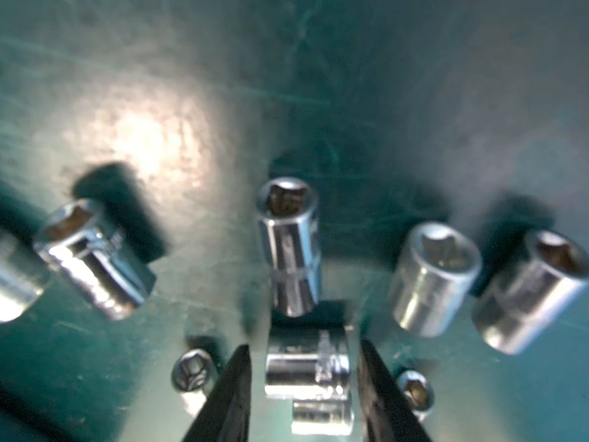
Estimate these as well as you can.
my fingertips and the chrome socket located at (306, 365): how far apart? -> 1.6 centimeters.
